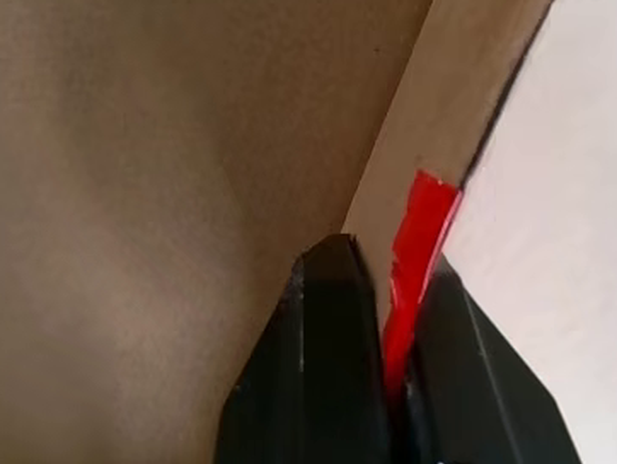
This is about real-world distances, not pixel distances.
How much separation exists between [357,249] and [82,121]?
1.98 inches

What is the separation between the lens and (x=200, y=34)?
0.355ft

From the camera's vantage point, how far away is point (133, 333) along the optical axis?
12.0 cm

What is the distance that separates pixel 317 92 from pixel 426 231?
5.4 centimetres

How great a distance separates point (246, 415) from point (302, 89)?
65 millimetres

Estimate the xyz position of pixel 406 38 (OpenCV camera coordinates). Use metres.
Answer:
(0.017, -0.033, 0.111)

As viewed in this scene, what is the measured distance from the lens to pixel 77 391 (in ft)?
0.402

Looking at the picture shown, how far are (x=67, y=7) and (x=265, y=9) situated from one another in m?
0.031

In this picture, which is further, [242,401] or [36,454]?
[36,454]

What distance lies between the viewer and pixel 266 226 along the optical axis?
11.7 cm

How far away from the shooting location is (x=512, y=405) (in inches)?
2.48

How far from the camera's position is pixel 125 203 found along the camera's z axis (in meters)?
0.114

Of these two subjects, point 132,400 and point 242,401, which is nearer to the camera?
point 242,401

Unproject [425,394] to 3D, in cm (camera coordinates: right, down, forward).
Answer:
(1.1, 1.5, 6.2)

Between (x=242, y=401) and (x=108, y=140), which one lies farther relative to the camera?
(x=108, y=140)

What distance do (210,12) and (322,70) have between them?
0.021 meters

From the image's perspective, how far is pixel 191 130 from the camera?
11.2 centimetres

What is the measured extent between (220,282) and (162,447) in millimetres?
35

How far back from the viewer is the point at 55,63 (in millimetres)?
106

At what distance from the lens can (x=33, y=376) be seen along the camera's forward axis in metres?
0.121

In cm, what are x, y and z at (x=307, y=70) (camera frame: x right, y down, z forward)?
(0.0, -2.7, 11.1)
